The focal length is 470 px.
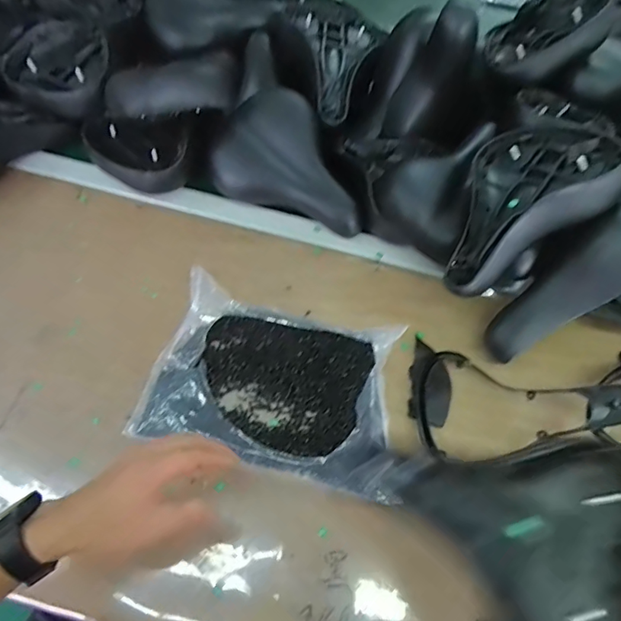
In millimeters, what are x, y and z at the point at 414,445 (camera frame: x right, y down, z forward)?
(123, 160, 561)

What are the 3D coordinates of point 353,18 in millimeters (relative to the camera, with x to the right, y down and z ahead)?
(72, -491, 799)

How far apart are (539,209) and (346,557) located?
1.436ft

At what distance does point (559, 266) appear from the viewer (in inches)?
23.02

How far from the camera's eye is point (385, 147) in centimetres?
72.8

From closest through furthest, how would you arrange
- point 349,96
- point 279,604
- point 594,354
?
point 279,604, point 594,354, point 349,96

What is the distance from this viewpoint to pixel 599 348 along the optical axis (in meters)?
0.646

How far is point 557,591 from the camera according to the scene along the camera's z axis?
37.0cm

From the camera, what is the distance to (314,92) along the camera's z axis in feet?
2.426

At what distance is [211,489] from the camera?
0.531 meters

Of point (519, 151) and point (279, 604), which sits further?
point (519, 151)

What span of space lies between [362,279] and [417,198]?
0.135 metres

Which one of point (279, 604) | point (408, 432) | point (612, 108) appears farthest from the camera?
point (612, 108)

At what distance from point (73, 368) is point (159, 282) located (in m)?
0.151

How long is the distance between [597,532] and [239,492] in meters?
0.348

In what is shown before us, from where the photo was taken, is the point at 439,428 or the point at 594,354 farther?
the point at 594,354

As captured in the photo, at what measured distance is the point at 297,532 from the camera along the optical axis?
51.7cm

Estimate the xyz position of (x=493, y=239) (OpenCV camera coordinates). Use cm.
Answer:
(21.7, -8.5, 56.3)

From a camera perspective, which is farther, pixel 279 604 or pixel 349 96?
pixel 349 96

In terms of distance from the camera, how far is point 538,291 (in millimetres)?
591

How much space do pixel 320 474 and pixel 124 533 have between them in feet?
0.737

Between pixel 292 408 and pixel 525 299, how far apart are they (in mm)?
323

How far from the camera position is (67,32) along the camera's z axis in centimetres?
69.1
